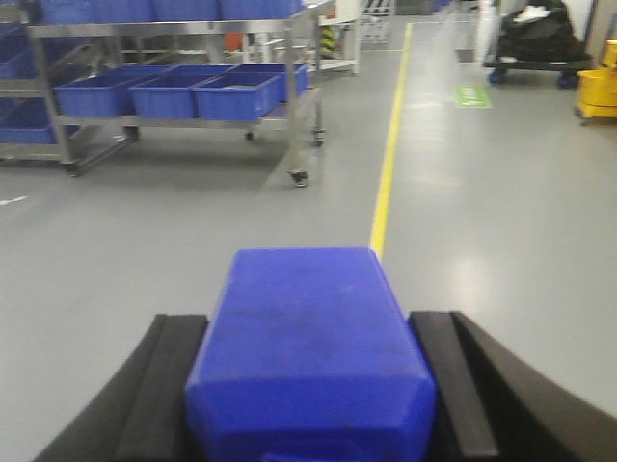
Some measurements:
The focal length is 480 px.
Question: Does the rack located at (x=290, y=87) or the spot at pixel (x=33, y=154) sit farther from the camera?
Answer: the spot at pixel (x=33, y=154)

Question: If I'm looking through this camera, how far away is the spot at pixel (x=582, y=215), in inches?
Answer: 85.4 in

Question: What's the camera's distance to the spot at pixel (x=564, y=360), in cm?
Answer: 141.9 cm

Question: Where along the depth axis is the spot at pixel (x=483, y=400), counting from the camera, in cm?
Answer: 8.5 cm

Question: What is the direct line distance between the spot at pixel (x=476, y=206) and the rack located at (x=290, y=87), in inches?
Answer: 42.4 in

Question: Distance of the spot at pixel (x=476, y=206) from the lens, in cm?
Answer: 229.7 cm

